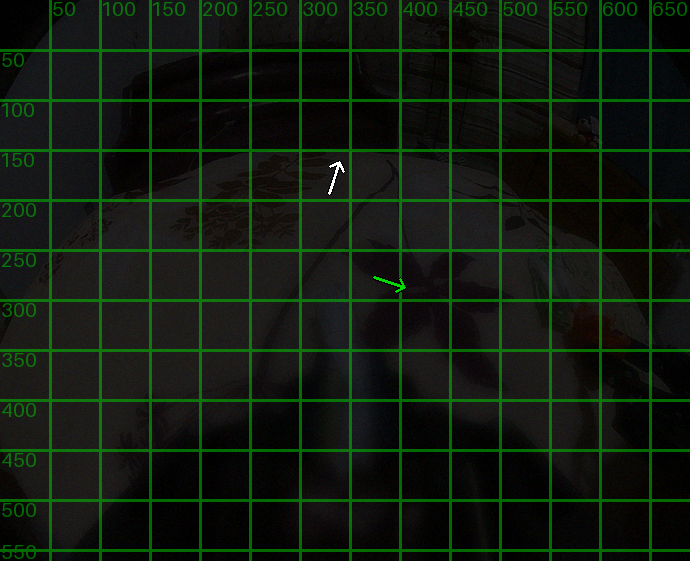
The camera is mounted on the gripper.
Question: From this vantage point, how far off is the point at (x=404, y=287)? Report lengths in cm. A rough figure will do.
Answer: About 18 cm.

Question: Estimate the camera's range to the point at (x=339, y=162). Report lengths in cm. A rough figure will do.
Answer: The depth is 37 cm.

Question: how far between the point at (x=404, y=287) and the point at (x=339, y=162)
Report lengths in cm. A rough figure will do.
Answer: Roughly 27 cm.

